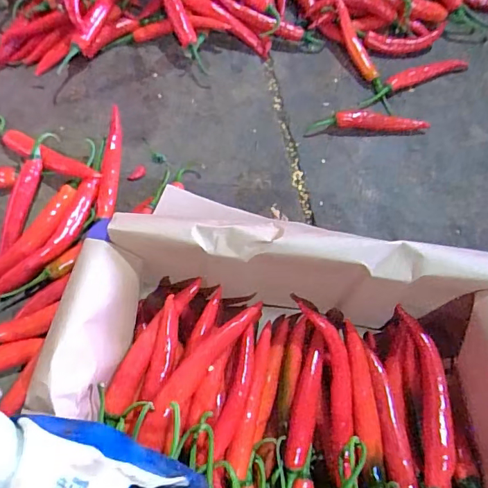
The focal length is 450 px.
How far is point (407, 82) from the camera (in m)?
0.544
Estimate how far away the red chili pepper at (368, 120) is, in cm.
52.8
